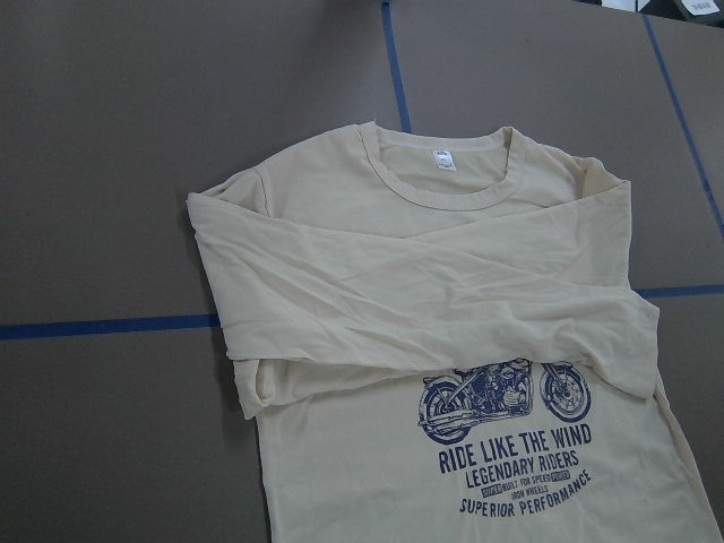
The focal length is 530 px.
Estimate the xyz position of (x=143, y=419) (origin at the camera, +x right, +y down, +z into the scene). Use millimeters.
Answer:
(-153, 101, 367)

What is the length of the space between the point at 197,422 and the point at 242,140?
0.24 meters

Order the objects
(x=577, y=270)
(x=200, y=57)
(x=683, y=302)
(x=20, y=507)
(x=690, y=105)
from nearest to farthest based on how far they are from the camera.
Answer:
(x=20, y=507)
(x=200, y=57)
(x=577, y=270)
(x=683, y=302)
(x=690, y=105)

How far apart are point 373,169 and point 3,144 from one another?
0.988 feet

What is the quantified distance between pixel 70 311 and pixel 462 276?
12.62 inches

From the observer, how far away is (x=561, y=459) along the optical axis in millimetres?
460

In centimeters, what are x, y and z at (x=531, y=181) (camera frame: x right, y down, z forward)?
(17.8, -9.8, 55.4)

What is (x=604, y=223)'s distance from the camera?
1.782 feet

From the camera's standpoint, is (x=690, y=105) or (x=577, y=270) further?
(x=690, y=105)

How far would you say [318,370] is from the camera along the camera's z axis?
41.1 cm

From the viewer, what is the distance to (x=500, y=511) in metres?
0.43

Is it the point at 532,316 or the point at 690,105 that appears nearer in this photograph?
the point at 532,316

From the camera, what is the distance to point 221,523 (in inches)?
14.22

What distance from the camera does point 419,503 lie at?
0.41 m

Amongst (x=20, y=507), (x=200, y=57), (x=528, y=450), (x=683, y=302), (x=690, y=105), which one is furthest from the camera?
(x=690, y=105)

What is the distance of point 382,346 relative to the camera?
0.43m

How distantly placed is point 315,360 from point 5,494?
0.702 feet

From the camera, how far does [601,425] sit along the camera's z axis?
0.48 meters

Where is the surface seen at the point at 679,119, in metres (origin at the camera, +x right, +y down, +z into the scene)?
(0.408, -0.200, 0.675)

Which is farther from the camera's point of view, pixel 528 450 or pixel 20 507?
pixel 528 450

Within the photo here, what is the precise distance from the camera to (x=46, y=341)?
365 millimetres

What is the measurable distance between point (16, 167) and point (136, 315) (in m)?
0.15

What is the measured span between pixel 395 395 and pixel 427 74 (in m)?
0.34
